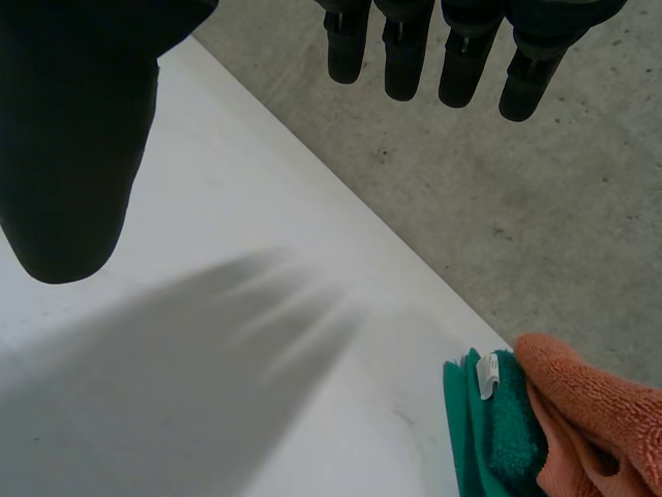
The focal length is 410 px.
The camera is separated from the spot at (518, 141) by 0.558 metres.
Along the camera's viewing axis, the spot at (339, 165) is 0.650 metres out.
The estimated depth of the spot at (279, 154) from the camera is 0.508 metres.
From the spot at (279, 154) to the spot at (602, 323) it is 0.494 metres.
